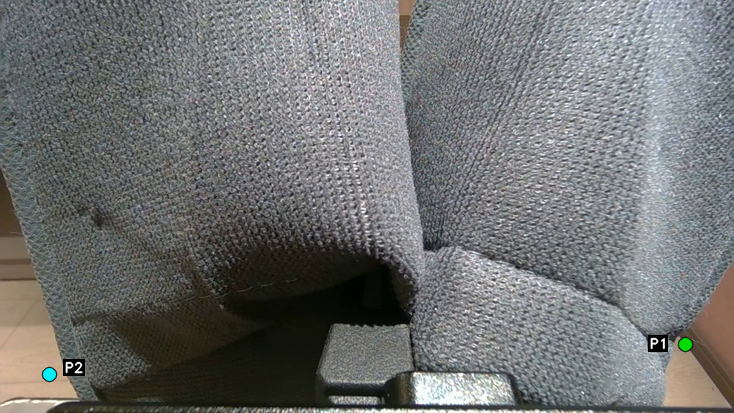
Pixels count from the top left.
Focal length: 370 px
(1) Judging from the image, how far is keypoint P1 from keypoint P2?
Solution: About 1.338 m.
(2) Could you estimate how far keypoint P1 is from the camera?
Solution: About 0.817 m.
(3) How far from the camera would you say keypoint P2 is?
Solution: About 0.721 m.
